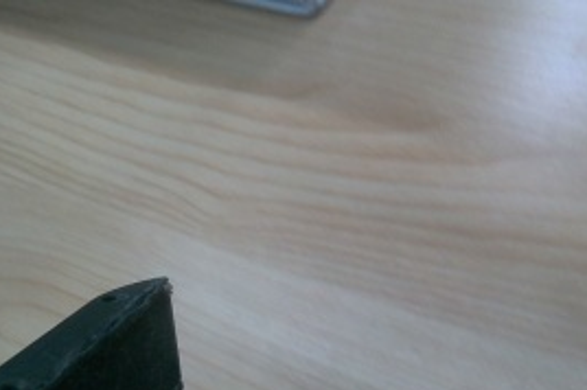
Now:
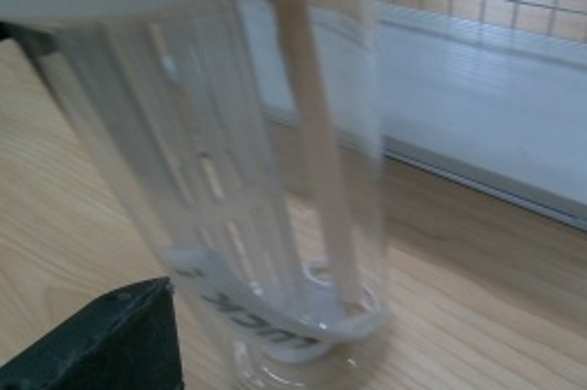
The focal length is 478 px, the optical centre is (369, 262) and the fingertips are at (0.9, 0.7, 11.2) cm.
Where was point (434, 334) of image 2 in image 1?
[25, 98]
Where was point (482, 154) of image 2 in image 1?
out of view
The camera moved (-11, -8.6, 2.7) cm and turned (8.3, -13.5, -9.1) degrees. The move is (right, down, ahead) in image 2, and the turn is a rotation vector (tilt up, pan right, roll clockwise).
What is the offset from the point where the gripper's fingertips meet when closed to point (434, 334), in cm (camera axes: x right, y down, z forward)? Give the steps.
Same point in image 1: (25, 98)
Lens distortion: small
With the camera's turn undone = (25, 98) rotated by (-8.3, 13.5, 9.1) degrees = (202, 151)
Disparity in x = 202 - 434 = -232 px
Pixels from centre = 202 - 369 = -167 px
Depth = (focal length · move right - pixels from centre · move ahead) / disparity = (478 · (-11) - (-167) · 2.7) / (-232) = (-5258 - (-450.9)) / (-232) = -4807.1 / (-232) = 20.7 cm
Right of the camera = (x - centre x) · depth / focal length = (434 - 369) · 20.7 / 478 = 2.8 cm
Down from the camera = (y - centre y) · depth / focal length = (334 - 262) · 20.7 / 478 = 3.1 cm
From the fingertips = (right, down, depth) - fingertips = (2.8, 3.1, 20.7) - (0.9, 0.7, 11.2) = (1.9, 2.4, 9.5) cm
Between the fingers? no
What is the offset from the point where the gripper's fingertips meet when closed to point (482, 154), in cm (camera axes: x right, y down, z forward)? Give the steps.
Same point in image 1: out of view, so can't triangulate
Depth by eye ≈ 24.9 cm
Right of the camera = (x - centre x) · depth / focal length = (482 - 369) · 24.9 / 478 = 5.9 cm
Down from the camera = (y - centre y) · depth / focal length = (154 - 262) · 24.9 / 478 = -5.6 cm
From the fingertips = (right, down, depth) - fingertips = (5.9, -5.6, 24.9) - (0.9, 0.7, 11.2) = (5.0, -6.3, 13.7) cm
Between the fingers? no
